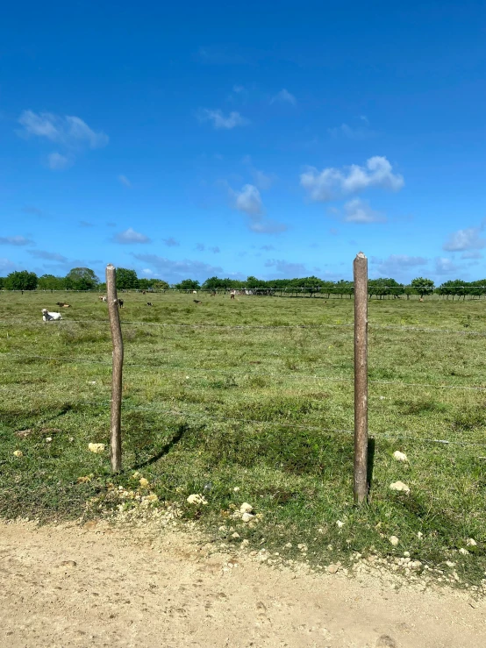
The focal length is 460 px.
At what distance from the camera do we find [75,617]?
364 cm

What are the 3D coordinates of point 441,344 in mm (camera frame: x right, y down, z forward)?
(8300, 843, 19375)

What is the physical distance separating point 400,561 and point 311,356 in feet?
38.0

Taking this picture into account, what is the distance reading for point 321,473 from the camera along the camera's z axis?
239 inches

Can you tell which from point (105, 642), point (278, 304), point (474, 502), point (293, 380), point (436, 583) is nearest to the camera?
point (105, 642)

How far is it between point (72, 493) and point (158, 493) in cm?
102

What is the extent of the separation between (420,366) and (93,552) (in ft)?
38.9

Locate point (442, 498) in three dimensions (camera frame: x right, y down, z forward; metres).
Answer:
(2.34, 2.05, 5.45)

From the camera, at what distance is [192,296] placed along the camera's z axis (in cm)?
6944

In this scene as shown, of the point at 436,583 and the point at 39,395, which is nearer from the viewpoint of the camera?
the point at 436,583

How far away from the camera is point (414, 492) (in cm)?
560

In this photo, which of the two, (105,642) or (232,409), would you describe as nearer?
(105,642)

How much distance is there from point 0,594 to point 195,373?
30.1 ft

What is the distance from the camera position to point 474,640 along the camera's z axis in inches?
137

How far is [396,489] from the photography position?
5625 mm

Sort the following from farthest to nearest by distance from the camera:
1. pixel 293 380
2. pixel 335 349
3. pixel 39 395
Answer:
pixel 335 349, pixel 293 380, pixel 39 395

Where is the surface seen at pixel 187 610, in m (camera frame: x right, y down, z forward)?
(-0.45, 2.32, 3.75)

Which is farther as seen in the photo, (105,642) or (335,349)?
(335,349)

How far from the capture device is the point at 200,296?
70.1 m

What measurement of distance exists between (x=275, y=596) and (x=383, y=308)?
1729 inches

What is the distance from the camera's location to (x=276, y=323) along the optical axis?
1062 inches

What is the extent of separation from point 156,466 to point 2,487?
6.18ft

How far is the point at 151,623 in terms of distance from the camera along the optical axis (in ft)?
11.8
